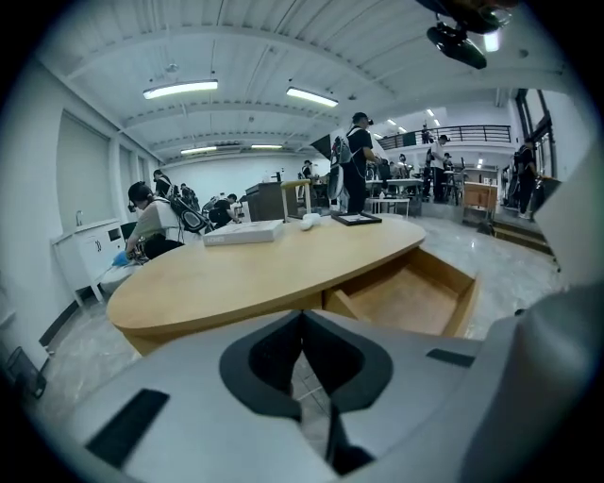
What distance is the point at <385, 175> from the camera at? about 326.7 cm
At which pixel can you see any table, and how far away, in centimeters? <274, 263>, 28.5 cm
